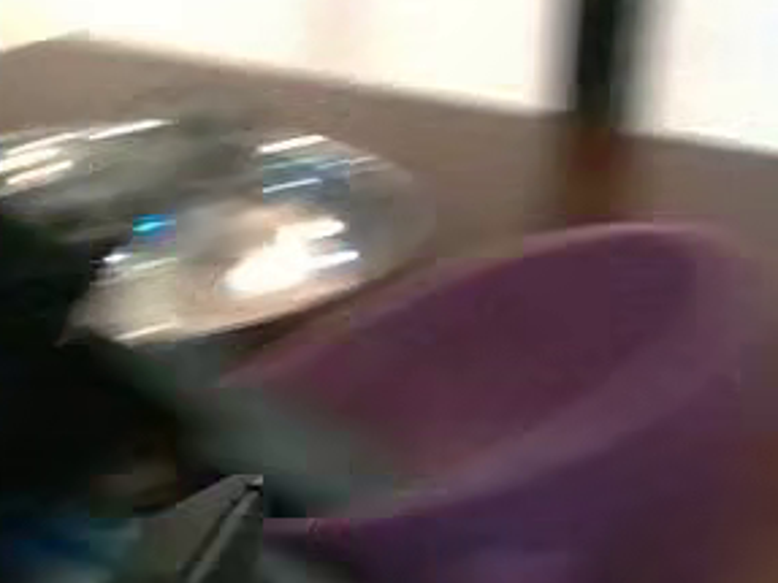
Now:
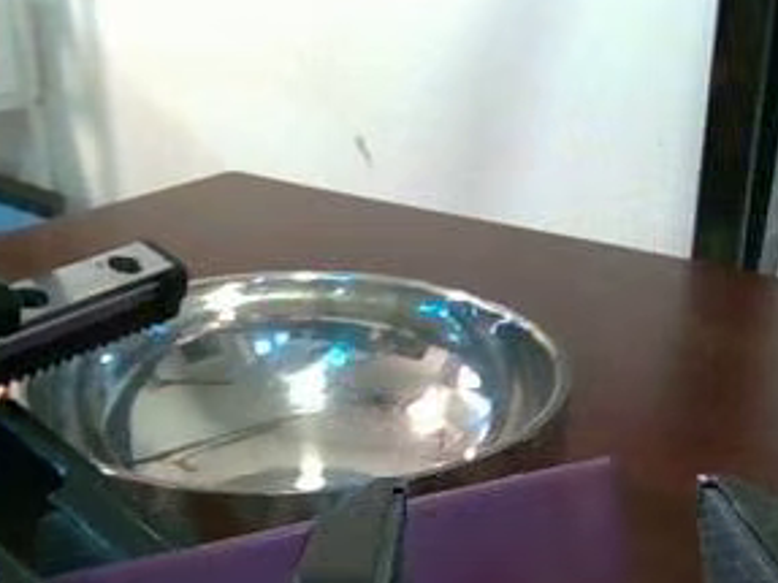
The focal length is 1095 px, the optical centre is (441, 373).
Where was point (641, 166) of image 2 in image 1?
[498, 17]
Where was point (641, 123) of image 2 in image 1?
out of view
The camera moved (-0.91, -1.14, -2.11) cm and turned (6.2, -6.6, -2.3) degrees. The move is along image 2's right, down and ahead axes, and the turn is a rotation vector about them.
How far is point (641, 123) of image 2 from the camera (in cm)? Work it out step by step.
Same point in image 1: out of view, so can't triangulate
Depth ≈ 77.0 cm
